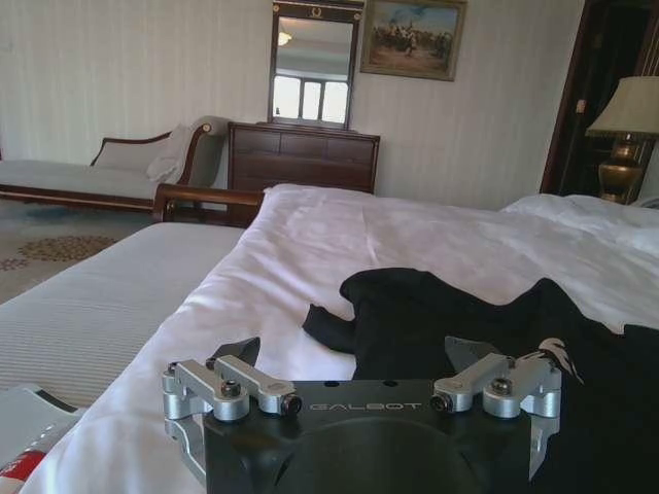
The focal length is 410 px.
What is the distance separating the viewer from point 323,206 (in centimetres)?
131.0

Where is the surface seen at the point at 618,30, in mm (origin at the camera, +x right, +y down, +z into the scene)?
(2189, -1695, 3069)

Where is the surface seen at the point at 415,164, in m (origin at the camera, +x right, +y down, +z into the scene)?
(0.748, -0.783, 3.589)

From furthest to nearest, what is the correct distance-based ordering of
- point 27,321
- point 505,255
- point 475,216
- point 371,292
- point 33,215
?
point 33,215
point 475,216
point 505,255
point 27,321
point 371,292

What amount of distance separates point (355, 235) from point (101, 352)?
0.57 meters

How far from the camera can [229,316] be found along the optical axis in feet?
1.68

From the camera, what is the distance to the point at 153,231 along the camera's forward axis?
150.0cm

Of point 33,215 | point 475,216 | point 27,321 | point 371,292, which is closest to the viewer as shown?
point 371,292

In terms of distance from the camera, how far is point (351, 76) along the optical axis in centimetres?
334.7

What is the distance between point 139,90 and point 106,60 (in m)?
0.34

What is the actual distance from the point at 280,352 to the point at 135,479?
0.628ft

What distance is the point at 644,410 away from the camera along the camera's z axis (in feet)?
1.35

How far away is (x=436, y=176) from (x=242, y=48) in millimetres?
1964

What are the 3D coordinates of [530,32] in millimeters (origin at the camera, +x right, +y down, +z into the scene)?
(1640, -1808, 3300)

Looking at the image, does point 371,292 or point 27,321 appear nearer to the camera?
point 371,292

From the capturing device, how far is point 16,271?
211.8 cm

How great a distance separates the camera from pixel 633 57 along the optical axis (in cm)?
305.3

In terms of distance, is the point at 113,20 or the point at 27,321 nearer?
the point at 27,321

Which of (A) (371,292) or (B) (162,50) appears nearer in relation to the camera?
(A) (371,292)

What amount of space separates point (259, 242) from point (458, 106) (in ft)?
10.25

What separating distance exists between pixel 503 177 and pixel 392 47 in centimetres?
147.6

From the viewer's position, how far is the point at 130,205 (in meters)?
2.95

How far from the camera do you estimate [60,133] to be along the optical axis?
137.14 inches
